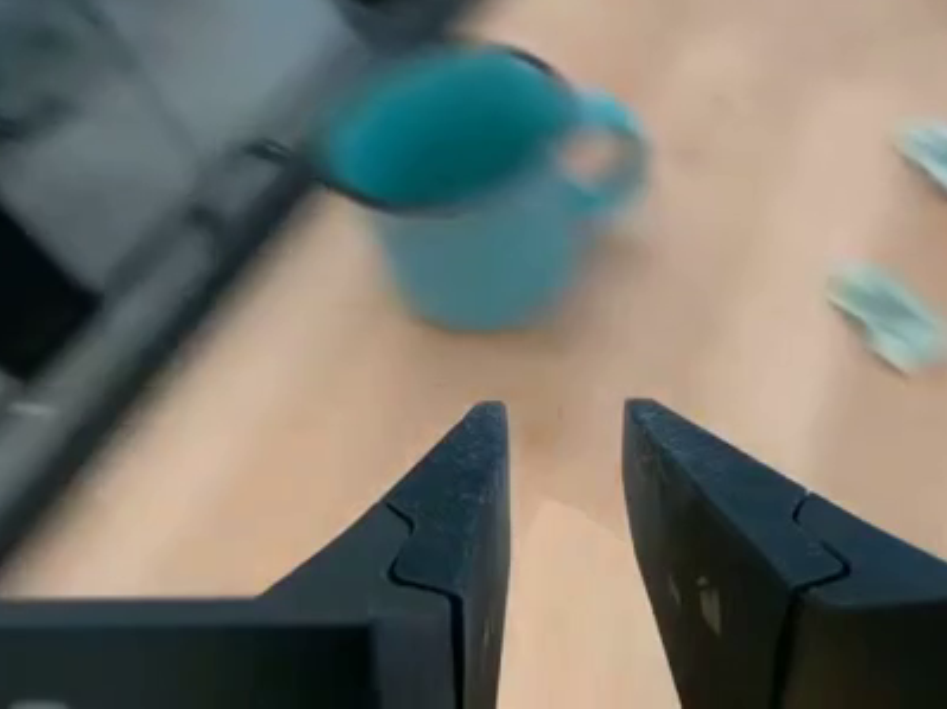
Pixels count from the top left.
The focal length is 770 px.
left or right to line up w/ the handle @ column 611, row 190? From what I can see, right.
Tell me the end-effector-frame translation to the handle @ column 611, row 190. Go 5.1 centimetres to the right, 3.0 centimetres down and 28.5 centimetres forward.
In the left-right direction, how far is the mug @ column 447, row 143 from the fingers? 3.2 centimetres to the left, roughly.
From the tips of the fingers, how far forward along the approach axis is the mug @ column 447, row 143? Still 29.4 centimetres.
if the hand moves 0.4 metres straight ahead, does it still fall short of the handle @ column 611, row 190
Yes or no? no
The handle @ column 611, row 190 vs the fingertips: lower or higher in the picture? The handle @ column 611, row 190 is higher in the picture.
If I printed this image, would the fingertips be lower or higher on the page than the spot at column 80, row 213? The fingertips are lower in the image.
